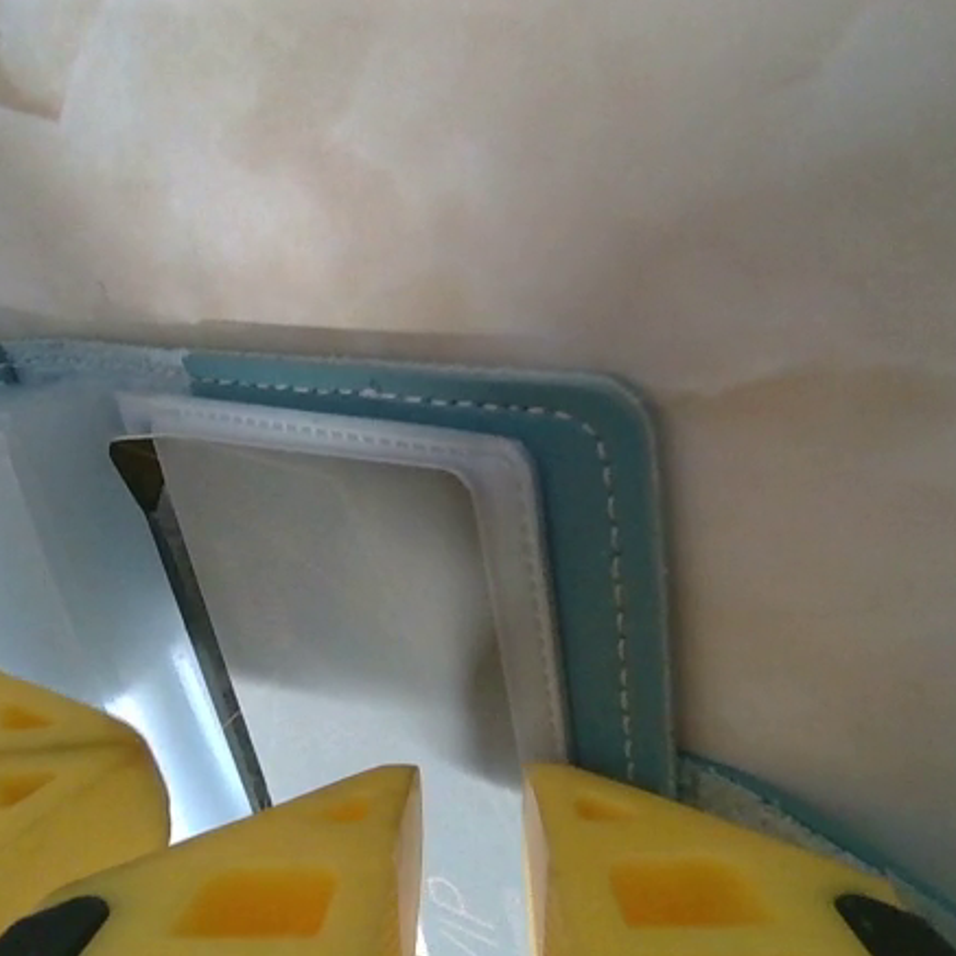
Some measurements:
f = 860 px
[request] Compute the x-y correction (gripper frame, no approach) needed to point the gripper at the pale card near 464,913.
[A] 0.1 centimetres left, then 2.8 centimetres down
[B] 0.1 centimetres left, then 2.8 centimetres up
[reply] A
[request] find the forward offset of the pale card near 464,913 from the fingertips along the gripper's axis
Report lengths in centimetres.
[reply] 0.8 centimetres.
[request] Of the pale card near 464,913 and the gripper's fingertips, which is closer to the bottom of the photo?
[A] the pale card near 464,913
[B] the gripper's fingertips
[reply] A
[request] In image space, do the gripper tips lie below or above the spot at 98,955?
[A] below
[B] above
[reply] B
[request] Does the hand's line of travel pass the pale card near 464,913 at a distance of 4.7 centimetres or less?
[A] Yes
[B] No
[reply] A
